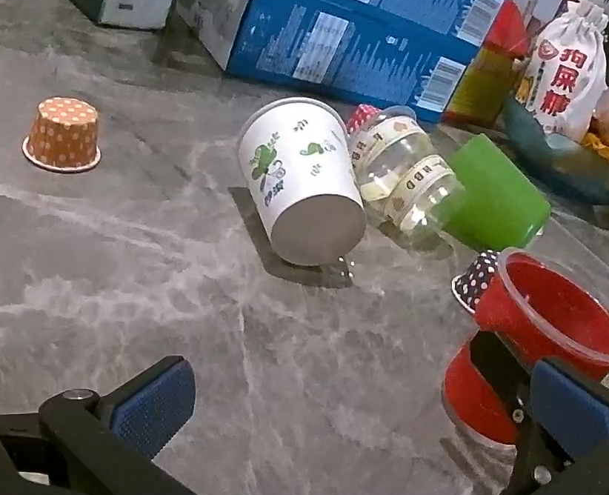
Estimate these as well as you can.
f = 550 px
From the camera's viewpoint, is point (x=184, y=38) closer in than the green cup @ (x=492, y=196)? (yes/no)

no

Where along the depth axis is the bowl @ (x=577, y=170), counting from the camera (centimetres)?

approx. 60.5 cm

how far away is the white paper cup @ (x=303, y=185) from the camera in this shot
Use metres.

approx. 0.278 m

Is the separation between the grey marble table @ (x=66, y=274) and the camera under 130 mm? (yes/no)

no

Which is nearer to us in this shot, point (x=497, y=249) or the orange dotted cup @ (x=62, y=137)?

the orange dotted cup @ (x=62, y=137)

